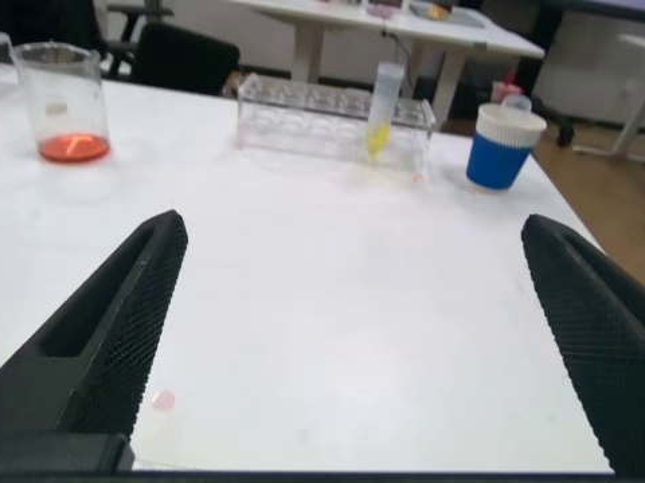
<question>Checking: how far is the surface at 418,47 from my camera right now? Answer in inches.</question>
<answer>100.7</answer>
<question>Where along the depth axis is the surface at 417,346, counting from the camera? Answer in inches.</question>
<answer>12.7</answer>
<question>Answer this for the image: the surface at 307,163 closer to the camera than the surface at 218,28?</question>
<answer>Yes.</answer>
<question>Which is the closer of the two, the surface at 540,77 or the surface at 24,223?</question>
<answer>surface at 24,223</answer>
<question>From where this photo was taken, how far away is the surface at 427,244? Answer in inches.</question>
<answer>17.0</answer>
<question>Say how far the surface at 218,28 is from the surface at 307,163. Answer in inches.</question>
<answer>124.0</answer>
